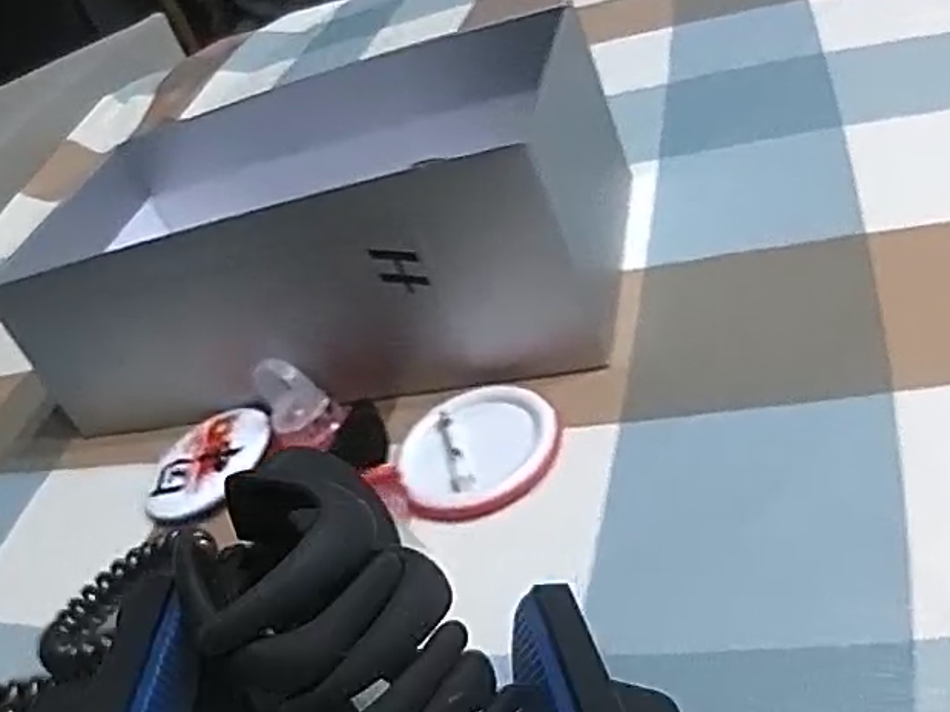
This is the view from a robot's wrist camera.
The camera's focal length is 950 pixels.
### In the image, is the grey box located at (407, 220) up or down from the round badge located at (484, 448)?
Options: up | down
up

### Is the round badge under 0.7 inches across?
Options: Yes | No
No

